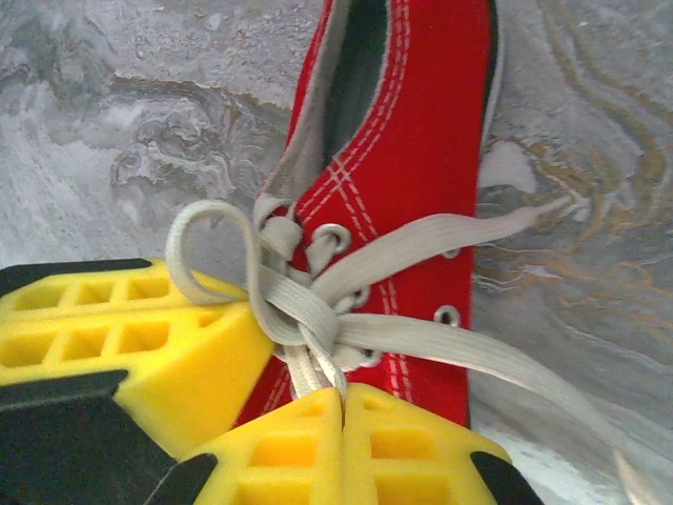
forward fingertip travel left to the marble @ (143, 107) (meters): 0.189
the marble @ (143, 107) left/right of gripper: left
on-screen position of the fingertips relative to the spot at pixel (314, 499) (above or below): above
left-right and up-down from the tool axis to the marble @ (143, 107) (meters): 0.117 to the left, then 0.046 up
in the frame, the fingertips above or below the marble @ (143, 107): below
